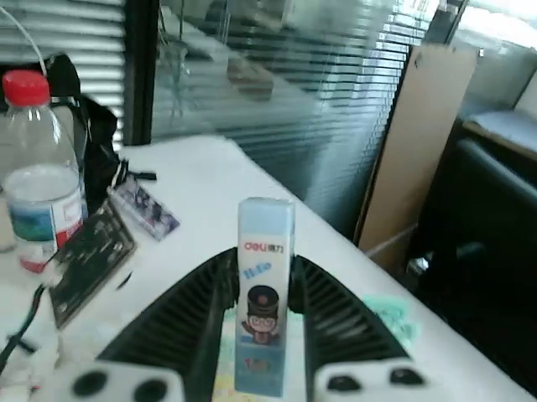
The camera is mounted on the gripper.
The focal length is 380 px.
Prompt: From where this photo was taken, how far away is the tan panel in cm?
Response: 121.3

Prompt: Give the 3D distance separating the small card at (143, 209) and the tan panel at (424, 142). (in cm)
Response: 97.5

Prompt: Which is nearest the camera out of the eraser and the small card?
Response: eraser

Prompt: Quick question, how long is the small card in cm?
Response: 9.4

